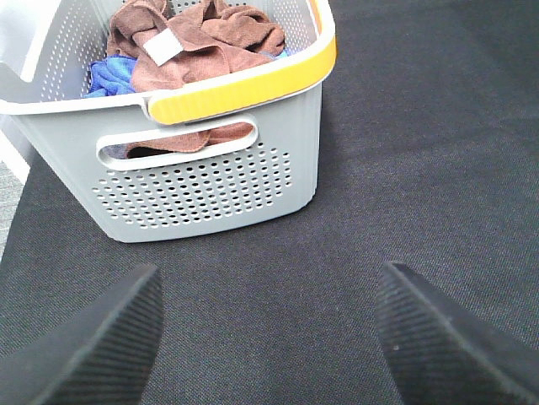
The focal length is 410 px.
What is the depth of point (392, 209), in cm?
43.2
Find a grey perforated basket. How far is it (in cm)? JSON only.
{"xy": [201, 190], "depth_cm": 37.1}
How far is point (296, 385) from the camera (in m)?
0.333
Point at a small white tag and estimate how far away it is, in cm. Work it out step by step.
Position in the image: (165, 45)
Opposite edges: (150, 56), (176, 37)
Size in the image = √((176 - 150)² + (56 - 37)²) = 32 px
Physical size ≈ 3.4 cm
Distance = focal length · physical size / size in the image = 410 · 3.4 / 32 = 43.6 cm
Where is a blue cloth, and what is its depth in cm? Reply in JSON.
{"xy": [104, 75], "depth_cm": 48.8}
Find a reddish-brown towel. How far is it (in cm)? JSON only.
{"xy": [221, 49], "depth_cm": 45.1}
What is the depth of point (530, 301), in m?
0.360
